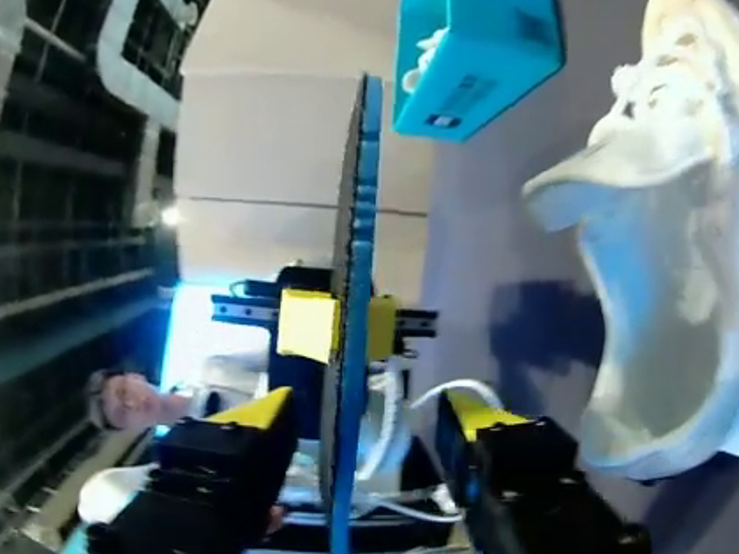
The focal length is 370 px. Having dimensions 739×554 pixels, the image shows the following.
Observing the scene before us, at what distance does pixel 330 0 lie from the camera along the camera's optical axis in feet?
5.534

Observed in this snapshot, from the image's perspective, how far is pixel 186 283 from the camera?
2.019 m

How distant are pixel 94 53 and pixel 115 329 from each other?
4407mm

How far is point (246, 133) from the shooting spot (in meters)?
1.729

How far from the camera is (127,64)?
4210mm

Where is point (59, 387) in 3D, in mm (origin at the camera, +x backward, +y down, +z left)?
(-3978, 1757, 4667)

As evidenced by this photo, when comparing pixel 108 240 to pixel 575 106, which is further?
pixel 108 240

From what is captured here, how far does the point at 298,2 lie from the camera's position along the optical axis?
1.662 metres

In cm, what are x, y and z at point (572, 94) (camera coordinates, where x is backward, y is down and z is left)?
(-31.9, -19.1, -21.8)

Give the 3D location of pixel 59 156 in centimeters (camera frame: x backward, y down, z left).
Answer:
(-351.8, -155.8, 420.7)

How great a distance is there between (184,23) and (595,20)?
7.257 metres

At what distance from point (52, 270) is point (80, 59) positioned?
298.8 cm

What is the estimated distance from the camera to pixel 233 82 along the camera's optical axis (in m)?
1.620

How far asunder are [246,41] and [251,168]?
71.0 cm

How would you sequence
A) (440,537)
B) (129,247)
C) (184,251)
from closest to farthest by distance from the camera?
(184,251), (440,537), (129,247)

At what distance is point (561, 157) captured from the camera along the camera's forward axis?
0.352 metres

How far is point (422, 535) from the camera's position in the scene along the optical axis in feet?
7.845

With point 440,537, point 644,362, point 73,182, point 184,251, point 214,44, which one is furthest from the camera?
point 73,182

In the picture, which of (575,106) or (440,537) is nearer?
(575,106)

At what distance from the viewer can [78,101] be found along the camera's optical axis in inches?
139.60

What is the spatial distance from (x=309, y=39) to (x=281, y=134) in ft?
1.801

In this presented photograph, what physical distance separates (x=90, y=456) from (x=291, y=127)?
256.14 inches

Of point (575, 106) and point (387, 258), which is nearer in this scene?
point (575, 106)
